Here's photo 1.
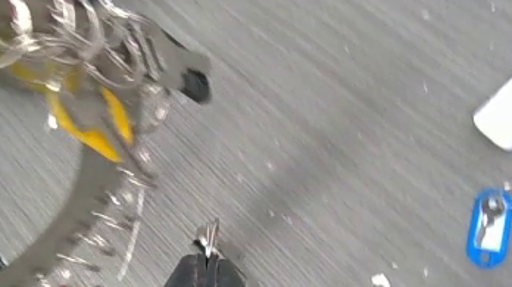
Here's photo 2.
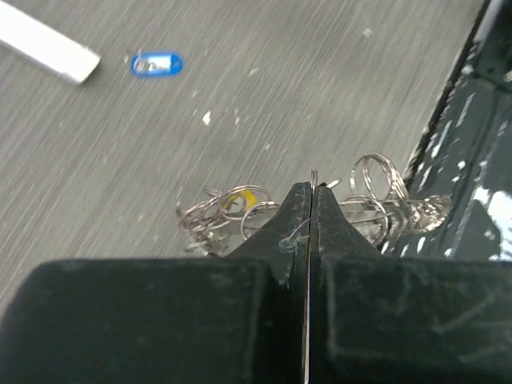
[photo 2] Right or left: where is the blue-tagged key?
left
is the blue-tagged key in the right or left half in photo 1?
right
